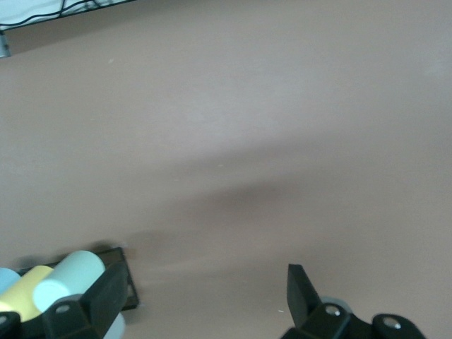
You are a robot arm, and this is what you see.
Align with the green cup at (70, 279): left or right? From what I can see, left.
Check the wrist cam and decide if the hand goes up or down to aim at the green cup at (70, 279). Shift down.
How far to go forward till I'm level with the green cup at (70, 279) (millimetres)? 232 millimetres ahead.
